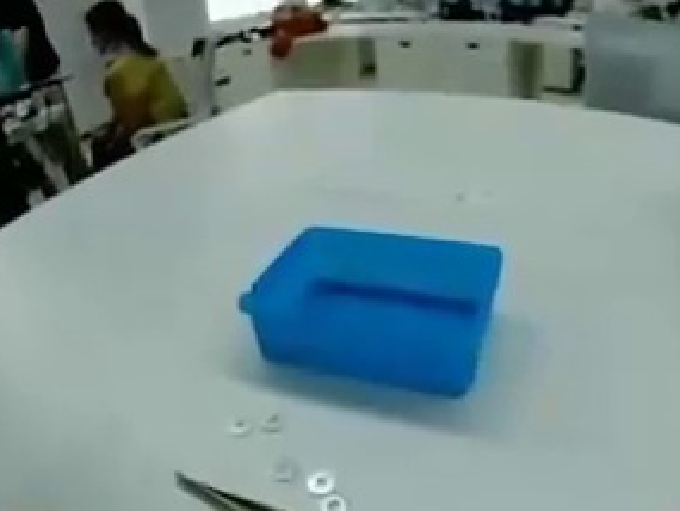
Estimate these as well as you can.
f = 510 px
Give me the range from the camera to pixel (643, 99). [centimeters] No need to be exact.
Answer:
138 cm
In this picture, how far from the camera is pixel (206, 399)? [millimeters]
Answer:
337 mm
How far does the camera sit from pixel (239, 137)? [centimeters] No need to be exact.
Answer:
92 cm
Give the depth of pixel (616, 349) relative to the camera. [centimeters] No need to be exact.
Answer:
33 cm
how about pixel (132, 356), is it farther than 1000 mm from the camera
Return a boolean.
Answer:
false
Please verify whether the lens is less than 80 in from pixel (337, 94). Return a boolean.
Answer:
true
